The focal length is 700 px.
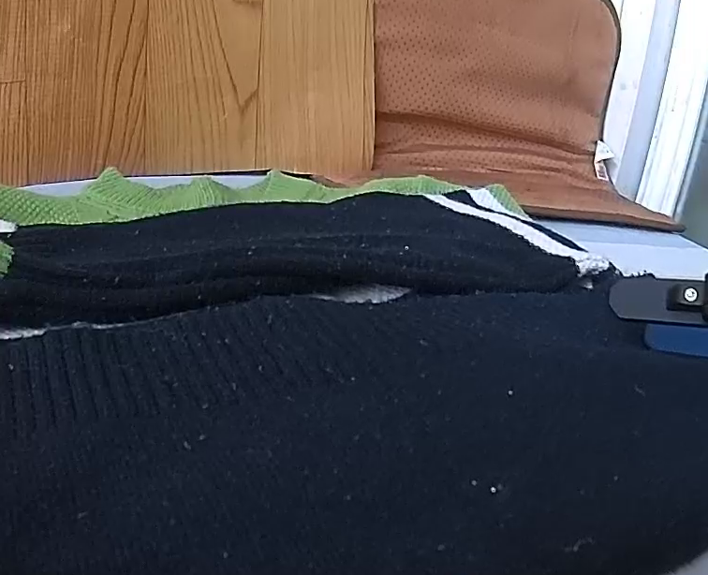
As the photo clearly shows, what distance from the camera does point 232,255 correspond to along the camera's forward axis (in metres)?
0.286

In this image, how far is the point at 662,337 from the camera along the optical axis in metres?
0.293

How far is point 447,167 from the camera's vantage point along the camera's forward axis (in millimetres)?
578

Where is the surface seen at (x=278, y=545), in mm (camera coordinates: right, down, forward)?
(-17, 59, 153)

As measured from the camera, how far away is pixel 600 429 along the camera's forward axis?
0.717ft

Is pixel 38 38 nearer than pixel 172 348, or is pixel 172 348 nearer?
pixel 172 348

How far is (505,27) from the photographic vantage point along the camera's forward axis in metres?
0.595

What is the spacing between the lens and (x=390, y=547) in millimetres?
161

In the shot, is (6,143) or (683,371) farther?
(6,143)

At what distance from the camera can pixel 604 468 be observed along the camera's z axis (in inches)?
7.96

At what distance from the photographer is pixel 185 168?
510 millimetres

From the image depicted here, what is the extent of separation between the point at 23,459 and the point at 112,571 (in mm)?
44

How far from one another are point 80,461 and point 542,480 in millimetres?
128

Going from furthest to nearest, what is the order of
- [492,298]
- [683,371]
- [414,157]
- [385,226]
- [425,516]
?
1. [414,157]
2. [385,226]
3. [492,298]
4. [683,371]
5. [425,516]

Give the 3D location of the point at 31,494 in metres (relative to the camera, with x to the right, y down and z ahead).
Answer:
(-0.076, 0.048, 0.147)

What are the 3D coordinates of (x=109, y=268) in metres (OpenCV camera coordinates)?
(-0.095, -0.009, 0.264)

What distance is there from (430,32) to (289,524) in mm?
491

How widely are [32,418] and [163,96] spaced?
35.7 cm

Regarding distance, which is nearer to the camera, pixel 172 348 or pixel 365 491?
pixel 365 491

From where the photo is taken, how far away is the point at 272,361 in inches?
8.60

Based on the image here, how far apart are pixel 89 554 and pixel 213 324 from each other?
0.108 metres

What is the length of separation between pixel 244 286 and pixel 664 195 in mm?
563

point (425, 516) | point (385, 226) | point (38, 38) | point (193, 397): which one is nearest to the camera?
point (425, 516)
